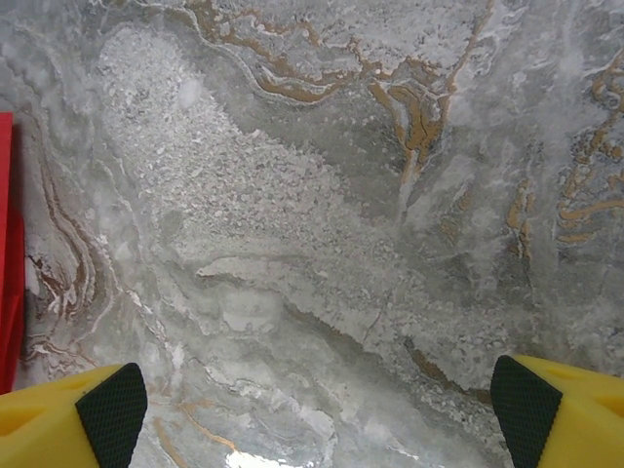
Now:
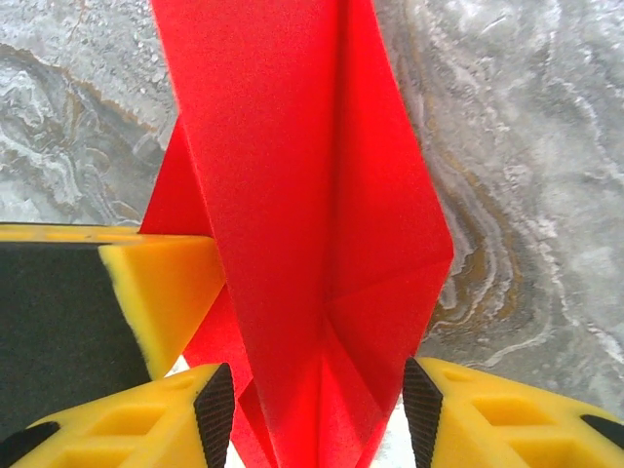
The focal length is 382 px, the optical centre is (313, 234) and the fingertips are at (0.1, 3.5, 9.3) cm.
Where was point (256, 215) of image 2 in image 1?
out of view
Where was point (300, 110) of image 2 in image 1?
out of view
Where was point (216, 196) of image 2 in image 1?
out of view
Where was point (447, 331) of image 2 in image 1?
[74, 318]
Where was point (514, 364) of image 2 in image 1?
[102, 326]
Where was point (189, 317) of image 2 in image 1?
out of view
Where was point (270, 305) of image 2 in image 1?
out of view
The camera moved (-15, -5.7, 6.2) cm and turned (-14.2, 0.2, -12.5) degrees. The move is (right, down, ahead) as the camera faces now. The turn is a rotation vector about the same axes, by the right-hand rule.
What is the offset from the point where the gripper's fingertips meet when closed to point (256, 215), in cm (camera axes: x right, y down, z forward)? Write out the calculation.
Match in image 1: out of view, so can't triangulate
Depth by eye ≈ 9.8 cm
Right of the camera = (x - centre x) * depth / focal length = (256 - 313) * 9.8 / 382 = -1.5 cm
Down from the camera = (y - centre y) * depth / focal length = (215 - 234) * 9.8 / 382 = -0.5 cm
From the fingertips = (right, down, depth) - fingertips = (-1.5, -0.5, 9.8) - (0.1, 3.5, 9.3) = (-1.6, -4.0, 0.5) cm
Would closing now pinch that exact spot? no
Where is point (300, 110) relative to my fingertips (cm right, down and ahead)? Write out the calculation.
Match in image 1: out of view, so can't triangulate
Depth by eye ≈ 10.1 cm
Right of the camera = (x - centre x) * depth / focal length = (300 - 313) * 10.1 / 382 = -0.3 cm
Down from the camera = (y - centre y) * depth / focal length = (110 - 234) * 10.1 / 382 = -3.3 cm
From the fingertips = (right, down, depth) - fingertips = (-0.3, -3.3, 10.1) - (0.1, 3.5, 9.3) = (-0.4, -6.8, 0.8) cm
Would closing now pinch that exact spot? no
